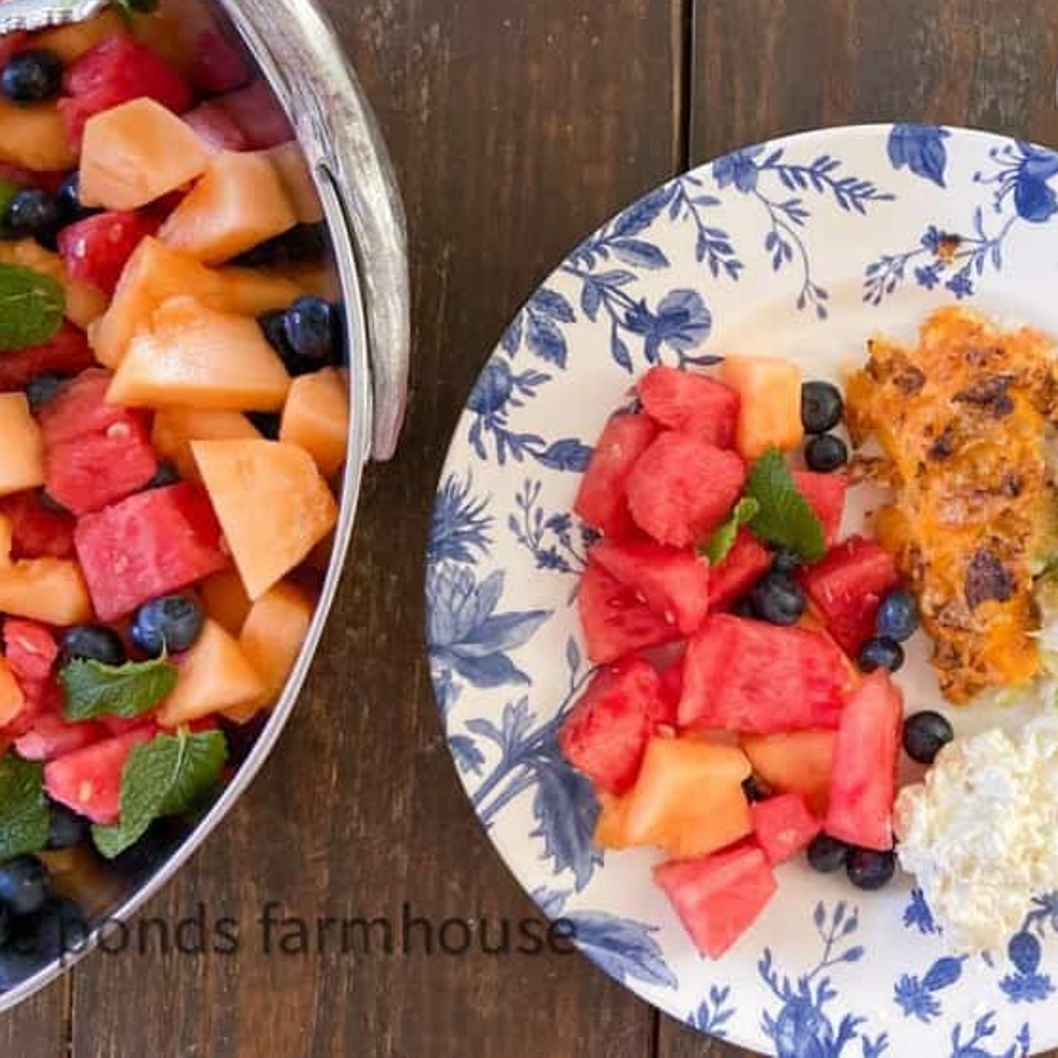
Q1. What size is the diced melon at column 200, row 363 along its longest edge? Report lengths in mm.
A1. Approximately 41 millimetres.

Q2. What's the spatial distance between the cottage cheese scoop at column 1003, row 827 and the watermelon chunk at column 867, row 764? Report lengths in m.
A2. Approximately 0.039 metres.

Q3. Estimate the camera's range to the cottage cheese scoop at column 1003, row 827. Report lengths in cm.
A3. Approximately 60.5 centimetres.

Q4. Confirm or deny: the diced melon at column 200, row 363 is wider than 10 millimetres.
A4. Yes.

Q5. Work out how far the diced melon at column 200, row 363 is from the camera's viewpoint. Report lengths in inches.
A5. Approximately 22.1 inches.

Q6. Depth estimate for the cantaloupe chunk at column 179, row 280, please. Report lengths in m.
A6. Approximately 0.568 metres.

